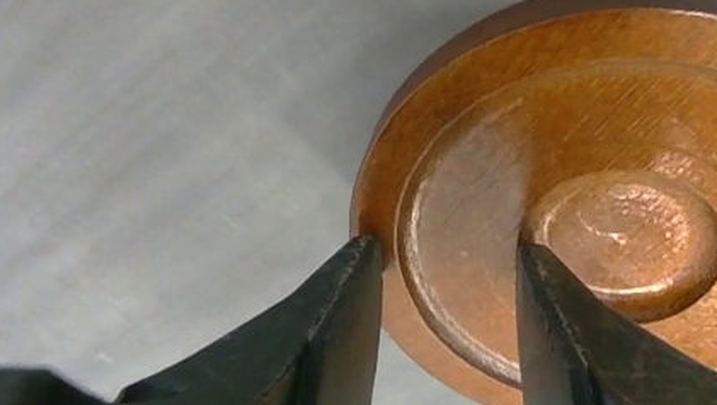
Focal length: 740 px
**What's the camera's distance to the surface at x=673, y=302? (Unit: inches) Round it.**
approx. 6 in

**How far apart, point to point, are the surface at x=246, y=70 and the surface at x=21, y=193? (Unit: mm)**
approx. 70 mm

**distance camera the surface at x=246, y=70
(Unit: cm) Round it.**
approx. 15 cm

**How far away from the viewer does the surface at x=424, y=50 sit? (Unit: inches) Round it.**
approx. 5 in

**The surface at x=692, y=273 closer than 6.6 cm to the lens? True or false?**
false

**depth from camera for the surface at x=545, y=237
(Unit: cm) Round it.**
approx. 14 cm

